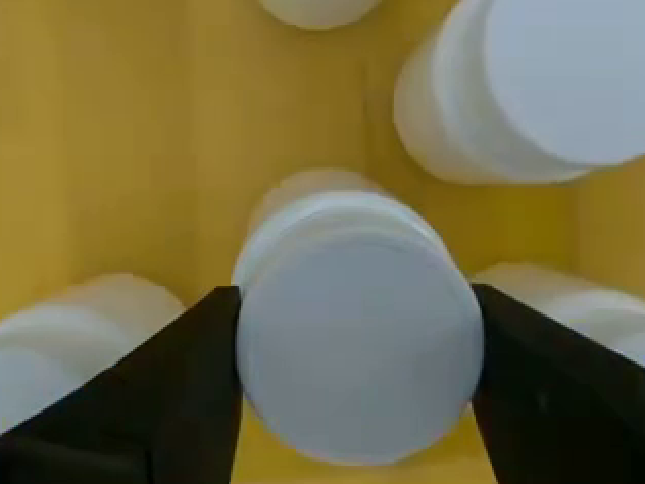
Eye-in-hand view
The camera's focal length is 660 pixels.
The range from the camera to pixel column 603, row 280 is 7.0 inches.
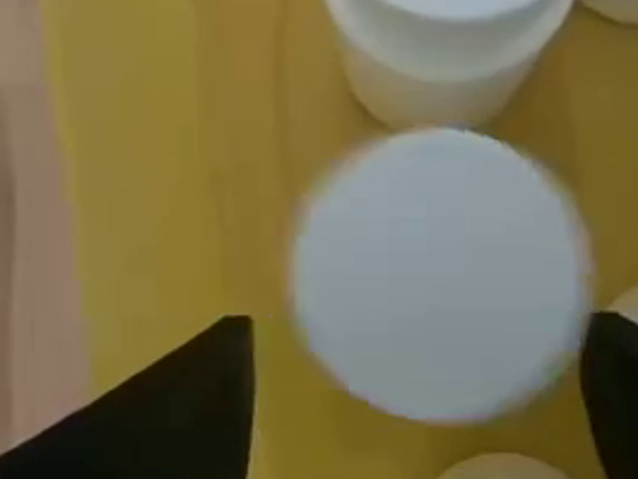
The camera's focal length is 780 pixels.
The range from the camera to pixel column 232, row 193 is 6.6 inches.
